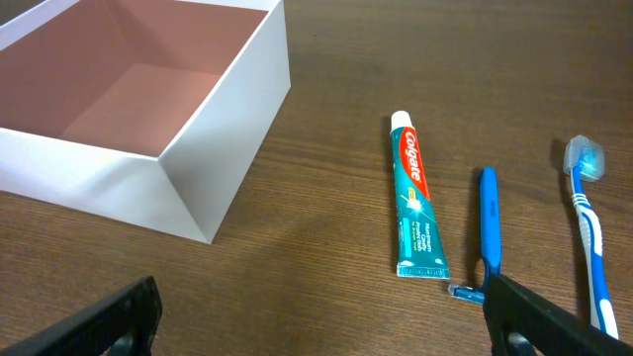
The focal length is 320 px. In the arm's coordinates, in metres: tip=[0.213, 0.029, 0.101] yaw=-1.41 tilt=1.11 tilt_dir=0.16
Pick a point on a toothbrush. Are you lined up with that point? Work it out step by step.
Toothbrush: at (587, 222)
Going straight down, the gripper lands: below the picture
Gap right in the picture ≈ 0.190 m
Gap up in the picture ≈ 0.082 m
Picture right, in the arm's axes = (cos(yaw), sin(yaw)) = (cos(-1.41), sin(-1.41)) = (0.160, -0.987)
Picture up, in the arm's axes = (-sin(yaw), cos(yaw)) = (0.987, 0.160)
Move = gap right × picture right + gap up × picture up = 0.190 × (0.160, -0.987) + 0.082 × (0.987, 0.160) = (0.111, -0.174) m
Target = tip + move = (0.213, 0.029) + (0.111, -0.174) = (0.324, -0.145) m
Length of the move = √(0.111² + (-0.174)²) = 0.206 m
Lined up (within 0.02 m)? 0.206 ≥ 0.02, so no
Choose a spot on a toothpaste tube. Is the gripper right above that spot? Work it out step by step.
Toothpaste tube: at (415, 194)
Going straight down, the gripper lands: below the picture
Gap right in the picture ≈ 0.073 m
Gap up in the picture ≈ 0.104 m
Picture right, in the arm's axes = (cos(yaw), sin(yaw)) = (cos(-1.41), sin(-1.41)) = (0.160, -0.987)
Picture up, in the arm's axes = (-sin(yaw), cos(yaw)) = (0.987, 0.160)
Move = gap right × picture right + gap up × picture up = 0.073 × (0.160, -0.987) + 0.104 × (0.987, 0.160) = (0.114, -0.055) m
Target = tip + move = (0.213, 0.029) + (0.114, -0.055) = (0.327, -0.026) m
Length of the move = √(0.114² + (-0.055)²) = 0.127 m
Lined up (within 0.02 m)? 0.127 ≥ 0.02, so no
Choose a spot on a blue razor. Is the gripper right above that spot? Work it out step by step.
Blue razor: at (489, 220)
Going straight down, the gripper lands: below the picture
Gap right in the picture ≈ 0.120 m
Gap up in the picture ≈ 0.084 m
Picture right, in the arm's axes = (cos(yaw), sin(yaw)) = (cos(-1.41), sin(-1.41)) = (0.160, -0.987)
Picture up, in the arm's axes = (-sin(yaw), cos(yaw)) = (0.987, 0.160)
Move = gap right × picture right + gap up × picture up = 0.120 × (0.160, -0.987) + 0.084 × (0.987, 0.160) = (0.102, -0.105) m
Target = tip + move = (0.213, 0.029) + (0.102, -0.105) = (0.315, -0.076) m
Length of the move = √(0.102² + (-0.105)²) = 0.146 m
Lined up (within 0.02 m)? 0.146 ≥ 0.02, so no
